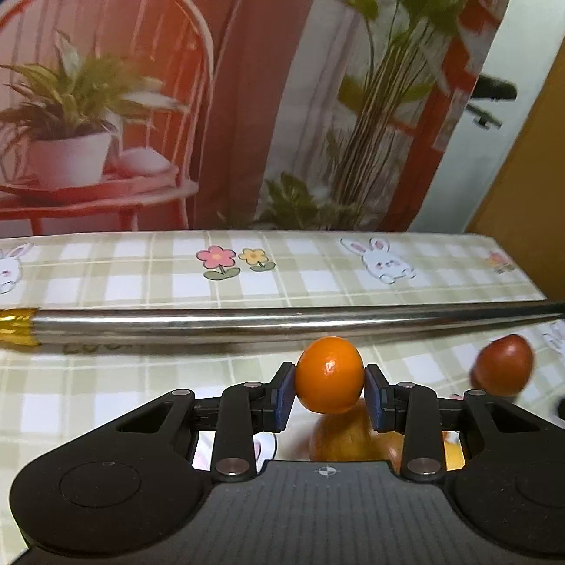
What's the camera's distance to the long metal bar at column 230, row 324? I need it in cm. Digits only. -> 23.9
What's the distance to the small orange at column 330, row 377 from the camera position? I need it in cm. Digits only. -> 13.4
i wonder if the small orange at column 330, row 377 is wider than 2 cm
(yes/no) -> yes
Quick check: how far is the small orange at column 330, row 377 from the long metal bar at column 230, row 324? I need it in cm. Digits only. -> 12.9
